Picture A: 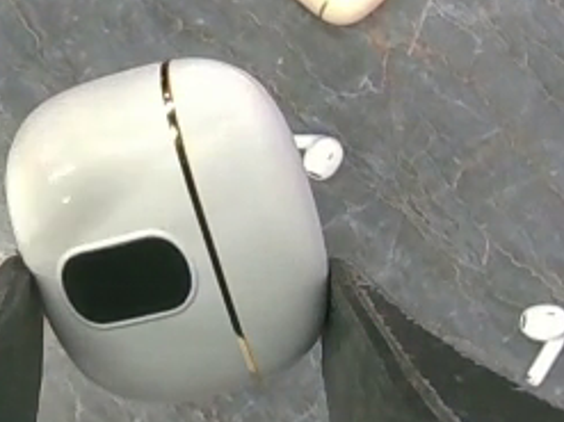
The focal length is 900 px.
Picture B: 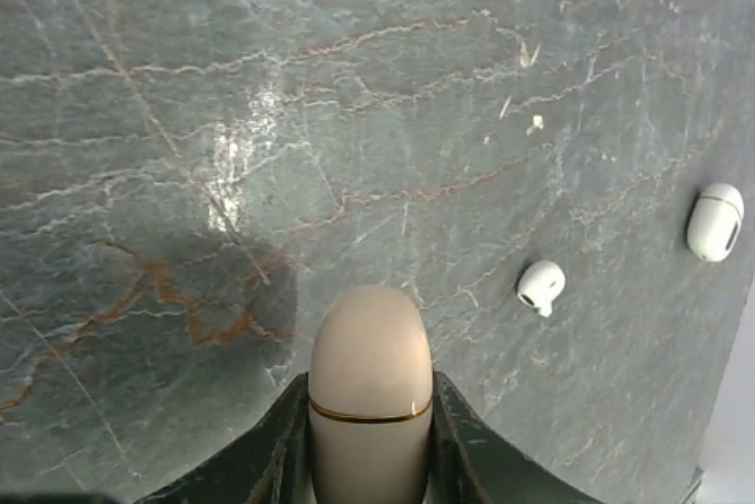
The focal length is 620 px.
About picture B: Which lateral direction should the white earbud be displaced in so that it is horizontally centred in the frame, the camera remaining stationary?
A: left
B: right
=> A: left
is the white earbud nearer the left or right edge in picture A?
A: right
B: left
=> A: right
